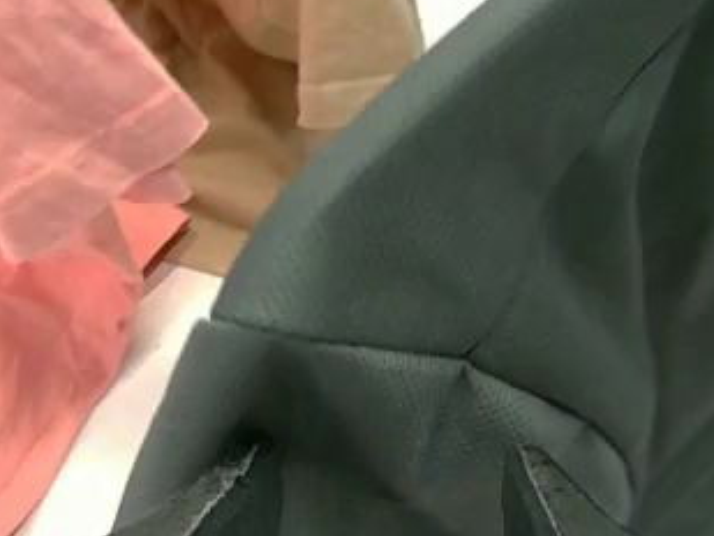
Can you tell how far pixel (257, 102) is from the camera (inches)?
24.3 inches
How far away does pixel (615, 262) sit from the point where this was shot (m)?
0.163 metres
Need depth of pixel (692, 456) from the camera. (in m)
0.249 metres
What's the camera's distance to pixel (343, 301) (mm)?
130 millimetres
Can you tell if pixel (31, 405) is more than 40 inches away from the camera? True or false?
false
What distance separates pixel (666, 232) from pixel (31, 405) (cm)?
41.2 centimetres
